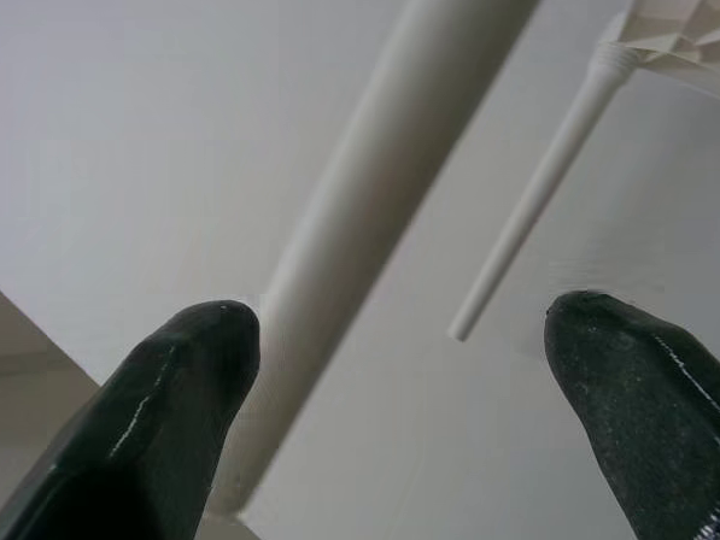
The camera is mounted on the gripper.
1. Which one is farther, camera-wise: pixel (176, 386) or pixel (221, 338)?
Pixel (221, 338) is deeper.
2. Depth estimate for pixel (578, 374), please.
3.5 inches from the camera.
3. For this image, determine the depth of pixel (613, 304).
It's 3.3 inches away.
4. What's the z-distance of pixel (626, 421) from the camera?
It's about 2.9 inches away.
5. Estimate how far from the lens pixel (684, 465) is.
It's about 2.4 inches away.
